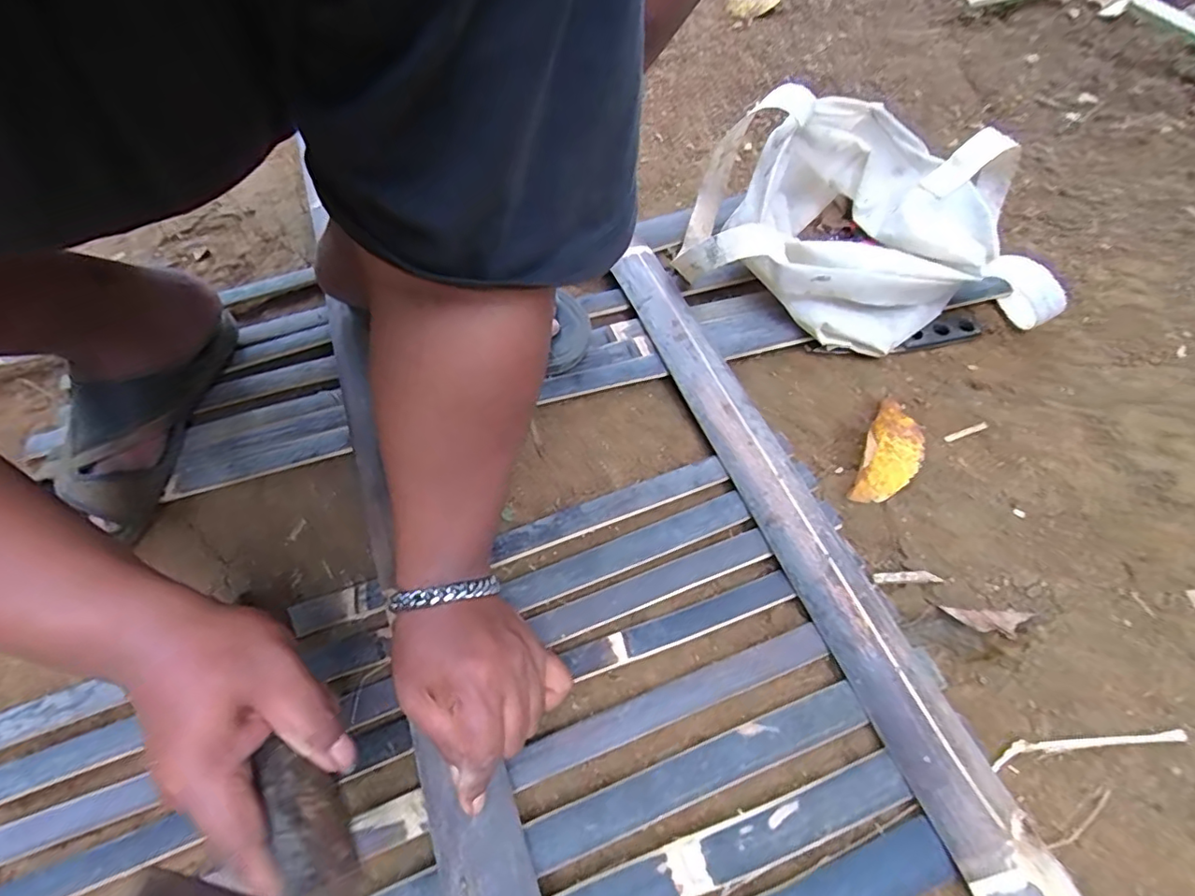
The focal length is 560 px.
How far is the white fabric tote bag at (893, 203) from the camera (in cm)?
51.6
